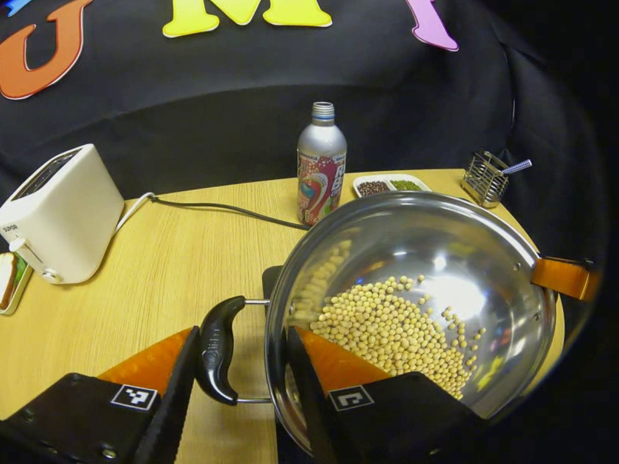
What's the camera's distance to the point at <367, 334>? about 20.6 centimeters
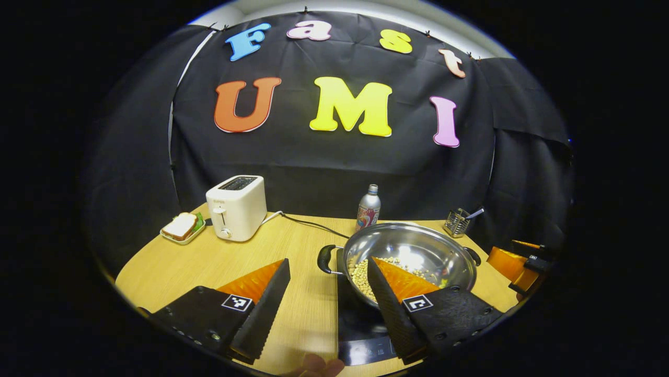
What's the camera's distance to the point at <389, 157>? about 69.0 centimeters
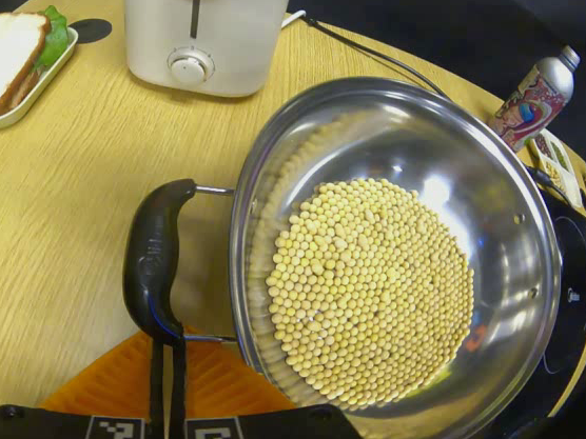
What's the camera's distance to the point at <45, 148>? about 19.0 centimeters
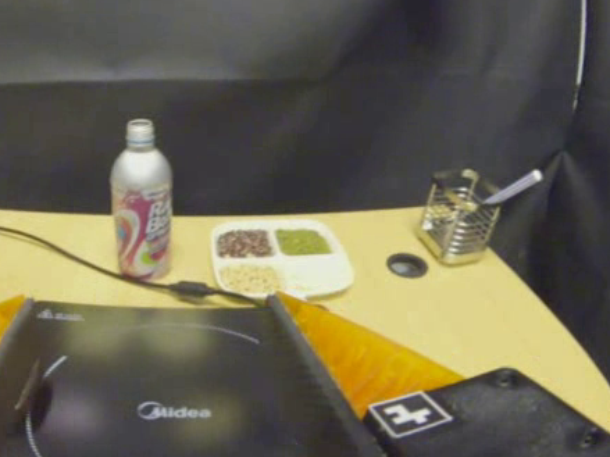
What's the camera's distance to the point at <128, 199>? about 42.8 centimeters
